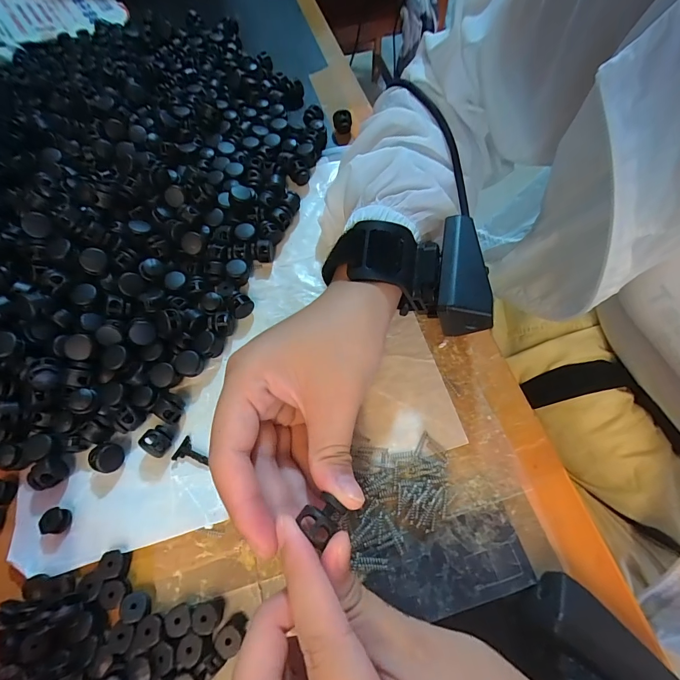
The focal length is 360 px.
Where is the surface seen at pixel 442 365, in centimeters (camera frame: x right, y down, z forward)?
(7.0, 1.7, 24.8)

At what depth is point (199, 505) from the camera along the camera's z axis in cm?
21.4

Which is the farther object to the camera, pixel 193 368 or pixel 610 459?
pixel 610 459

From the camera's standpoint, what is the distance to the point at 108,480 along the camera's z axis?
223 millimetres

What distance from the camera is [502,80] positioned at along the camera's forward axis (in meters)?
0.233

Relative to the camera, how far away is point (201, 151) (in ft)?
1.038

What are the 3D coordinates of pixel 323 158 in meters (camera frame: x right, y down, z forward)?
(-0.015, -0.163, 0.327)

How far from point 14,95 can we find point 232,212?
284mm

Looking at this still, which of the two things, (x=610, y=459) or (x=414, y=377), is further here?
(x=610, y=459)

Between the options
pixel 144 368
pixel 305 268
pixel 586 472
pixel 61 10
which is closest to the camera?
pixel 144 368

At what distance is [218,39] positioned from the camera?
38.0cm

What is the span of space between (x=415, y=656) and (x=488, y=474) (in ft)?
0.370

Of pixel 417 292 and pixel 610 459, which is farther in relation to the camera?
pixel 610 459

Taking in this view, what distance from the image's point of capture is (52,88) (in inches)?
13.94

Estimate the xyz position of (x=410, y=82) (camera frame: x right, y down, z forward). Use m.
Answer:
(0.052, -0.190, 0.268)

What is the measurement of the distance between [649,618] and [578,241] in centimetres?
32.5

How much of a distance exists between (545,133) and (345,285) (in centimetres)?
17.1

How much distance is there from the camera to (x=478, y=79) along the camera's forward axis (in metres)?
0.239

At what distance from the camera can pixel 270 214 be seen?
0.287 meters

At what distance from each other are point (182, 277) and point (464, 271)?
19.4 centimetres

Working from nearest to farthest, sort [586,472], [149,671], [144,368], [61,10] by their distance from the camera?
[149,671], [144,368], [586,472], [61,10]

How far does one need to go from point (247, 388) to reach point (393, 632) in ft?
0.362

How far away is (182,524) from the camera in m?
0.210
